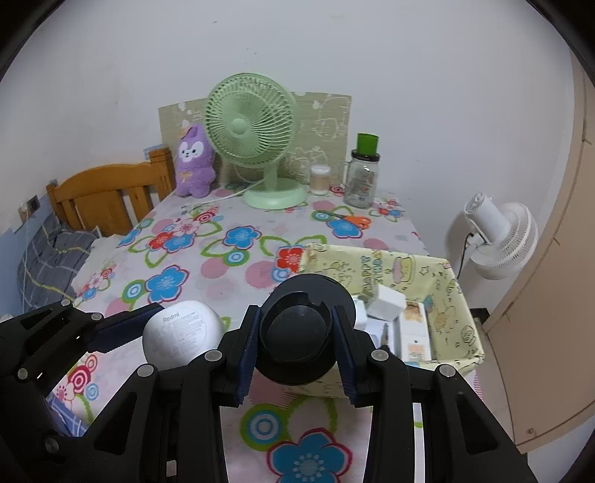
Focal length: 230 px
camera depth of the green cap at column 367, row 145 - 18.5 in
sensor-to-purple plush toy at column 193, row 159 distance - 21.9 in
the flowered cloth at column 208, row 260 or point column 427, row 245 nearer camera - the flowered cloth at column 208, row 260
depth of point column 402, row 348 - 9.3 in
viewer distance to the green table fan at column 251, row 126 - 15.2 in
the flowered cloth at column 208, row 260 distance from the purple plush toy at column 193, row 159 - 13.3 in
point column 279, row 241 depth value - 17.6 in
